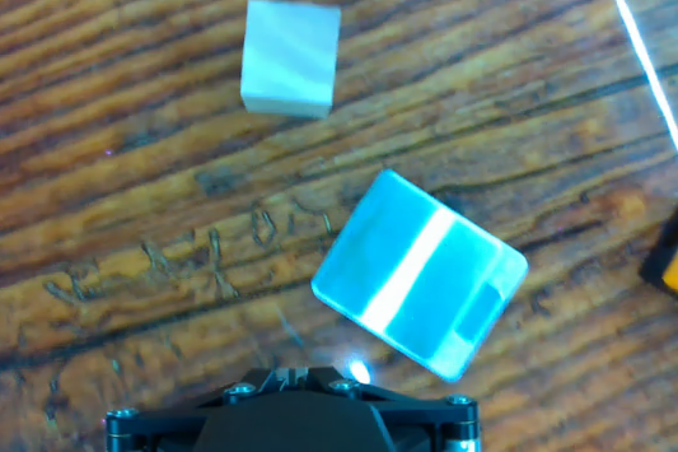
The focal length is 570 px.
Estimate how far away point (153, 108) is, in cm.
42.1
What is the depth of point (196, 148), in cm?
42.3
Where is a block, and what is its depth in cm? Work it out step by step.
Pixel: (293, 29)
Opposite edges: (243, 54), (335, 63)
Span in the image = sqrt((335 - 243)^2 + (63 - 54)^2) = 92 px
Real span: about 5.9 cm
Distance = focal length * real span / span in the image = 570 * 5.9 / 92 = 36.6 cm
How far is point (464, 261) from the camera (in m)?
0.42
